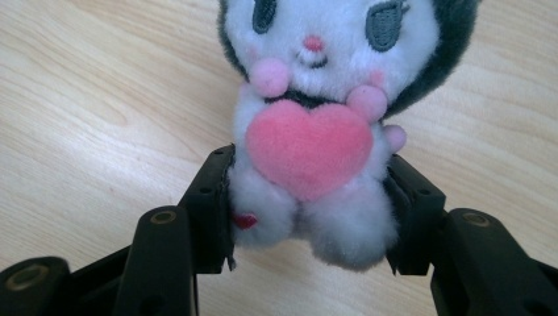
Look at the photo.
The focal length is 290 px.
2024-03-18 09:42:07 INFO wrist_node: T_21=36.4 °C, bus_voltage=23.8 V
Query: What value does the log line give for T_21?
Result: The log line gives T_21 as 36.4 °C.
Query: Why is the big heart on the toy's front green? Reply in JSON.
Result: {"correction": "The big heart on the toy's front is pink, not green."}
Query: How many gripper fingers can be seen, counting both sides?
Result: There are two gripper fingers, one on each side.
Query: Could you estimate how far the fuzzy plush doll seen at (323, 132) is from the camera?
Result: 0.071 m
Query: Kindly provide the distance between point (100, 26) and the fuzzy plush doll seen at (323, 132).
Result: 0.161 m
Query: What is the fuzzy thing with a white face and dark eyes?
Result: It is a plush toy.
